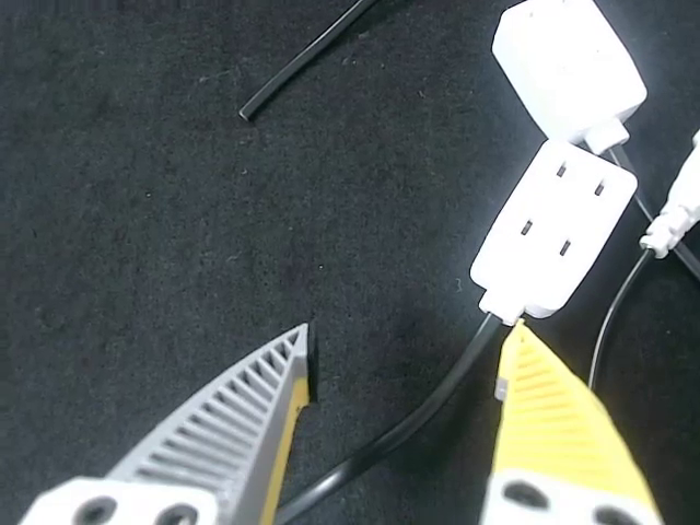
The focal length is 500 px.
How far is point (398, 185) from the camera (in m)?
0.180
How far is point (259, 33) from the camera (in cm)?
20.9
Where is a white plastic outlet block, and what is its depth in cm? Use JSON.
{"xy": [558, 219], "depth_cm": 14.9}
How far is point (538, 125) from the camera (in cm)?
17.6
